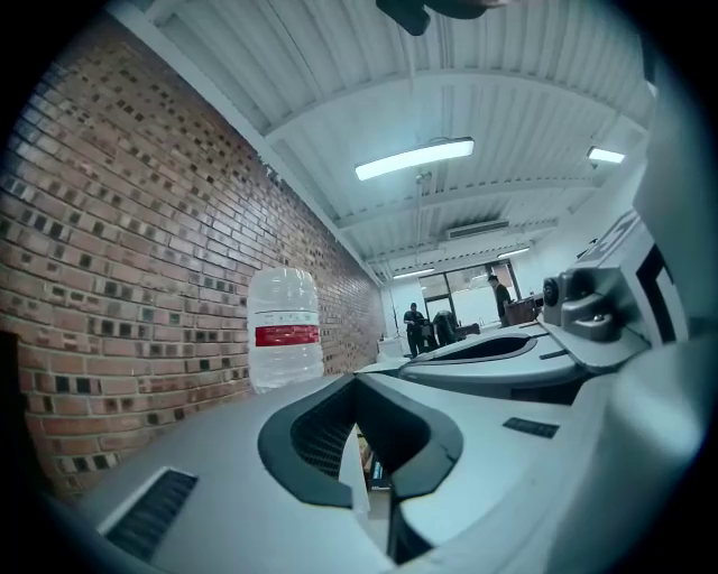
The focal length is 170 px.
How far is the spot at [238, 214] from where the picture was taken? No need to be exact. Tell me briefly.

The camera sees the spot at [238, 214] at a depth of 84 cm.

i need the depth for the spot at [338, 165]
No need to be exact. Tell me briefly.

Measured from the camera, the spot at [338, 165] is 177 cm away.

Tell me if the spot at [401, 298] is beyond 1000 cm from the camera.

No

